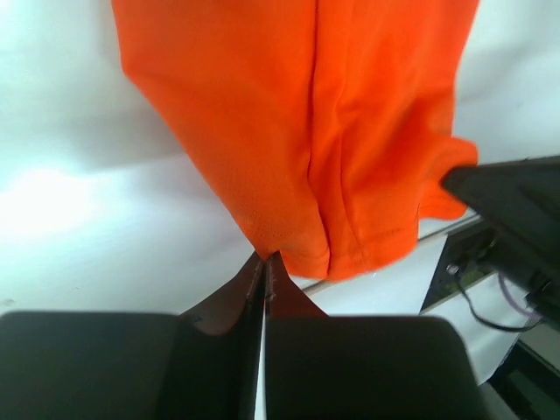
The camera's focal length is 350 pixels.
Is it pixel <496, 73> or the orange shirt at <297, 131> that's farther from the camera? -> Pixel <496, 73>
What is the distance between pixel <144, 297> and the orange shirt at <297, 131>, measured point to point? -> 136 mm
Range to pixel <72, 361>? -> 31 mm
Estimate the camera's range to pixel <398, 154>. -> 191 mm
